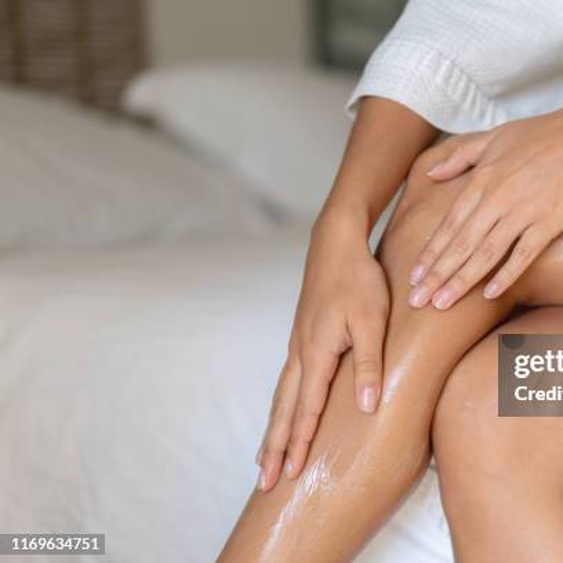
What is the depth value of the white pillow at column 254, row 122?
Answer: About 7.4 ft.
